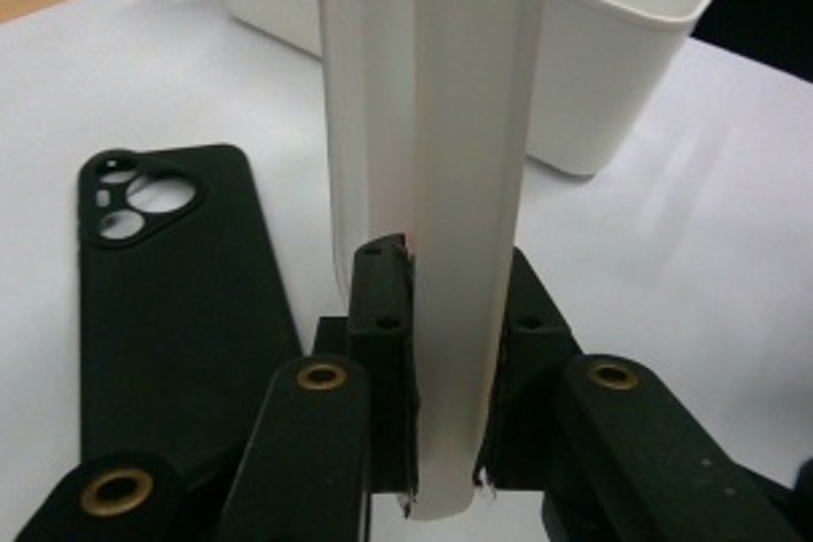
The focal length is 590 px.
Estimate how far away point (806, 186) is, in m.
0.338
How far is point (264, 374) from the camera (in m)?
0.207
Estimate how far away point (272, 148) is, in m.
0.303
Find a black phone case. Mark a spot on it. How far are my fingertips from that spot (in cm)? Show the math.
Where the fingertips would meet: pixel (428, 305), depth ≈ 11.4 cm
Black phone case: pixel (191, 339), depth ≈ 21.3 cm
Ahead = object depth - fingertip depth = 21.3 - 11.4 = 9.9 cm
Right of the fingertips ≈ -7.8 cm
Down from the fingertips ≈ 1.9 cm
Straight-line distance = √(ahead² + right² + down²) = √(9.9² + (-7.8)² + 1.9²) = 12.7 cm
